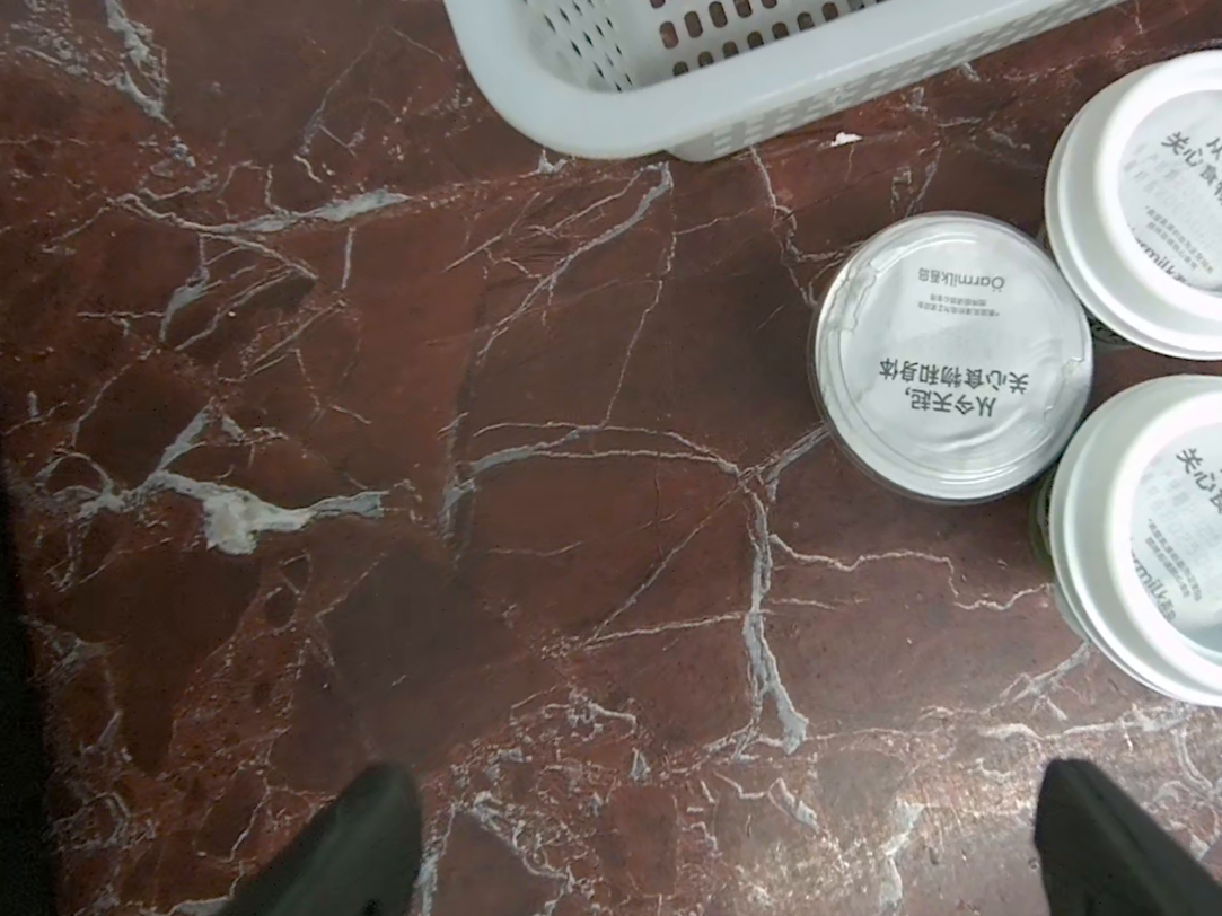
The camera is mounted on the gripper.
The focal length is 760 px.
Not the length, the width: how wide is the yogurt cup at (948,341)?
The breadth of the yogurt cup at (948,341) is about 7.0 cm.
